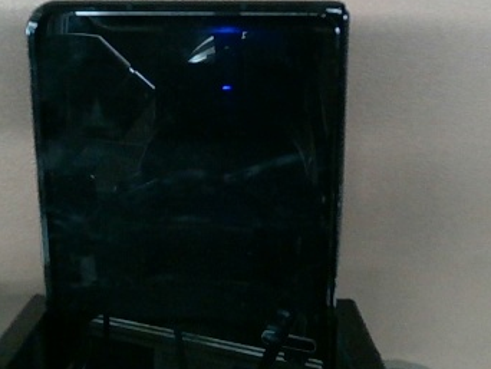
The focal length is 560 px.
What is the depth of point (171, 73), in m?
0.120
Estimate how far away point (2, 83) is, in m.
0.147
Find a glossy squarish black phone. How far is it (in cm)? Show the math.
Location: (190, 117)
Opposite edges: (42, 223), (338, 223)
Size in the image = 338 - 42 = 296 px
True size ≈ 6.8 cm
Depth = focal length * true size / size in the image = 560 * 6.8 / 296 = 12.9 cm
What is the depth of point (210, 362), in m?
0.134
